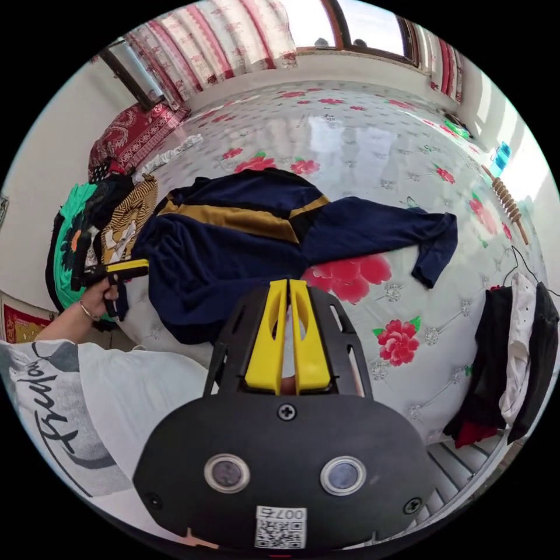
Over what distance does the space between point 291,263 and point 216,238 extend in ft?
0.59

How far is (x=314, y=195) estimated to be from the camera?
1.082ft

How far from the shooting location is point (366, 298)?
25.7cm

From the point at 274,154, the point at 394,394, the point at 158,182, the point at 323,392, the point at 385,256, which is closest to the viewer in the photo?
the point at 323,392

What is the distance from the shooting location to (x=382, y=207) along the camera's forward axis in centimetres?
28.9

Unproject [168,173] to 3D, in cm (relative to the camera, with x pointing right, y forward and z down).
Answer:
(-54.8, 57.1, -55.0)

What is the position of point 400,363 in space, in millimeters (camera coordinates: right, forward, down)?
(201, 214, 129)

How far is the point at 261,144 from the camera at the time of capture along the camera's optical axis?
0.45m

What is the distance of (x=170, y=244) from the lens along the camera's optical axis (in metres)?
0.36

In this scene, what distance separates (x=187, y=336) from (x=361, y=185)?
1.686 feet

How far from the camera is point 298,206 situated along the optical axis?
33.0cm

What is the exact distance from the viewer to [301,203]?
33.1 centimetres

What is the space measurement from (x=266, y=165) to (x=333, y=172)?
198 mm

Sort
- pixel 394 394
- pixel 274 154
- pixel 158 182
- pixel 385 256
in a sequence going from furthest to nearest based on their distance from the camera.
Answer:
pixel 158 182 > pixel 274 154 > pixel 385 256 > pixel 394 394

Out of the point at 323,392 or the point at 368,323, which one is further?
the point at 368,323

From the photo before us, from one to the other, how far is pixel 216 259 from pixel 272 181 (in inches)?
9.42

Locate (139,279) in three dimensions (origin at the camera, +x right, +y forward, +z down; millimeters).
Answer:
(-433, 393, -22)

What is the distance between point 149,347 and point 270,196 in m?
0.48

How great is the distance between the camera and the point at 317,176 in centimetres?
35.5

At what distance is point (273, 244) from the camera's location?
0.31 m

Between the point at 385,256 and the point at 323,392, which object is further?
the point at 385,256

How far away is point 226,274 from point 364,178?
40.2 centimetres

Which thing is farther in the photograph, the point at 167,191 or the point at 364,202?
the point at 167,191
